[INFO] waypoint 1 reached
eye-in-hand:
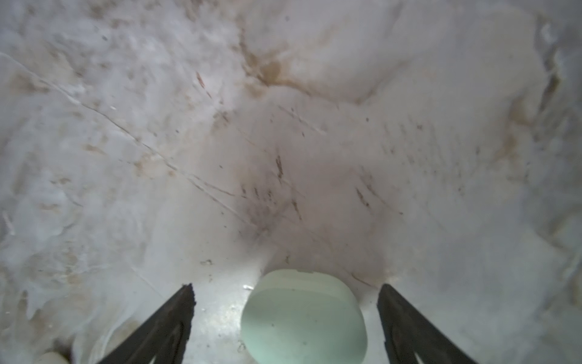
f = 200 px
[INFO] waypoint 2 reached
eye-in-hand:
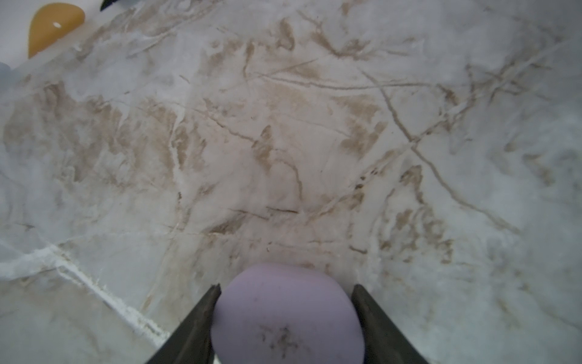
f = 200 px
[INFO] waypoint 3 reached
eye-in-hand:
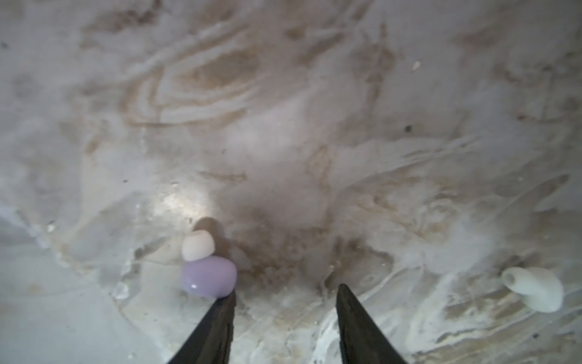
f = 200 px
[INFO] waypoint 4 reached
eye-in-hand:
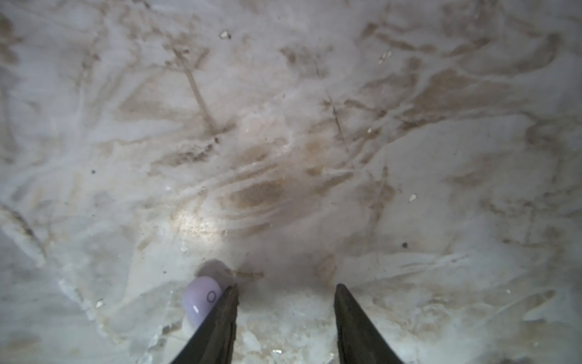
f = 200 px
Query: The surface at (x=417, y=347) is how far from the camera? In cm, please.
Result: 11.1
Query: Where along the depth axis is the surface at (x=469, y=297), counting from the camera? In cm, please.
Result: 10.7
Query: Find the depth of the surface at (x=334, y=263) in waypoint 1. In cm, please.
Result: 11.4
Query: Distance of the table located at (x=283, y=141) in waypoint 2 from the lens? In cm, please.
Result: 10.8
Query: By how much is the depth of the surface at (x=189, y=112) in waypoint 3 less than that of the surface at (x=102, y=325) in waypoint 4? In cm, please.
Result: 2.4
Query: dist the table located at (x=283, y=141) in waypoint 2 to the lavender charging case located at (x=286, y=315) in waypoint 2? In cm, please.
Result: 7.4
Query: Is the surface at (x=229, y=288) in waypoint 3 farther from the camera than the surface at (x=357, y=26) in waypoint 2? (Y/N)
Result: N
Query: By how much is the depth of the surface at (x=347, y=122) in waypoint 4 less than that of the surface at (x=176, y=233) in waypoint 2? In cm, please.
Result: 2.5
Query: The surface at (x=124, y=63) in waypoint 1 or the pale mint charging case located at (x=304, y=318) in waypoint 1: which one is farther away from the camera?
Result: surface at (x=124, y=63) in waypoint 1
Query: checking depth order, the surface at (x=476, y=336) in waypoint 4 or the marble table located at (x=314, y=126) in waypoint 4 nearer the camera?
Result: marble table located at (x=314, y=126) in waypoint 4
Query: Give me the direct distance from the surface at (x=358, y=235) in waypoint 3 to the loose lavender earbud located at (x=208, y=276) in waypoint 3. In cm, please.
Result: 6.8
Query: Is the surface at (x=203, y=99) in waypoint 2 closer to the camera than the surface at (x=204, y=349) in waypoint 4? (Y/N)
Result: N
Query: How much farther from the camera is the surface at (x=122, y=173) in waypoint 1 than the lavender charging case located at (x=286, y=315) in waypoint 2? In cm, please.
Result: 5.7
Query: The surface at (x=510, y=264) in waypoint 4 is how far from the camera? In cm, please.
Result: 10.4
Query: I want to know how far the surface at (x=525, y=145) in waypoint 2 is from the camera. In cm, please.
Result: 9.3
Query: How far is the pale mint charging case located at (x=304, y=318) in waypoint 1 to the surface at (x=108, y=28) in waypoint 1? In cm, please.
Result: 19.5
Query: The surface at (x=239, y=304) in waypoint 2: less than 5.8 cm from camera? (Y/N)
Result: N
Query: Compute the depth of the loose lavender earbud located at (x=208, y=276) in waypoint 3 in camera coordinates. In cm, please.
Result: 8.3
